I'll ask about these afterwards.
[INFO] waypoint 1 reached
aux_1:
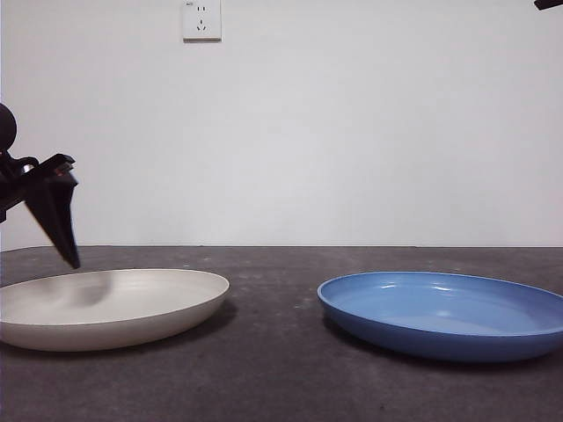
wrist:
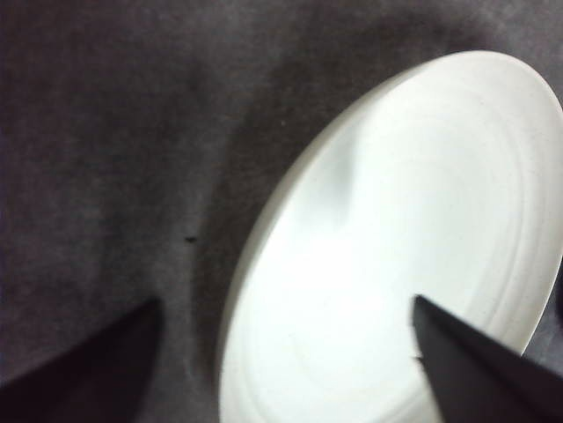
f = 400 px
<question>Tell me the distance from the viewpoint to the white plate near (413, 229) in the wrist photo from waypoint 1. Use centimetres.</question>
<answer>17.7 cm.</answer>
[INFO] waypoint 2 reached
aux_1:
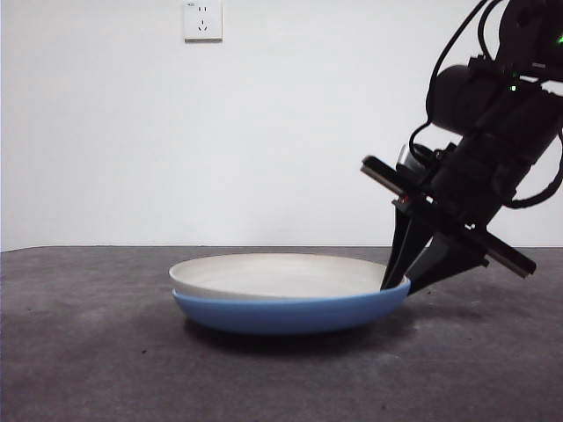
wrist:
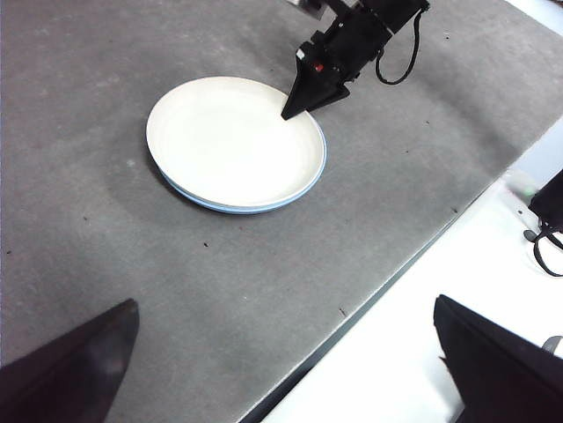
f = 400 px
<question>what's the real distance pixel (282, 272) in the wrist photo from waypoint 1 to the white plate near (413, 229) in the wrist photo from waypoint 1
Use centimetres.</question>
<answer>7.0 cm.</answer>
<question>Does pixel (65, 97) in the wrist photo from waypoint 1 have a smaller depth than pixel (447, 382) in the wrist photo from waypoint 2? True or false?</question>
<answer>True.</answer>
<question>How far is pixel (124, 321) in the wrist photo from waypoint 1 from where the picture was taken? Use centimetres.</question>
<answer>10.5 cm.</answer>
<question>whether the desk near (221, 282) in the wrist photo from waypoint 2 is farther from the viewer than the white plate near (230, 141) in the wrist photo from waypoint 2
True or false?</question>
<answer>False.</answer>
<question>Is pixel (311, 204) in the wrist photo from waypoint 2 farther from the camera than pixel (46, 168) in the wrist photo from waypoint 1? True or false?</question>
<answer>True.</answer>
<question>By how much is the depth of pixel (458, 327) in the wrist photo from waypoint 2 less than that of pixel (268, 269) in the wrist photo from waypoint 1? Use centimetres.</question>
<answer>3.3 cm.</answer>
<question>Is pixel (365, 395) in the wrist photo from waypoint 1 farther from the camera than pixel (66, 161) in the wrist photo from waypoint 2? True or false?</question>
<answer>False.</answer>
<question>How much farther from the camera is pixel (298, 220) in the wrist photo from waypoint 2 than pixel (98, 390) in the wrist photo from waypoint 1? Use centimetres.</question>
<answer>37.2 cm.</answer>
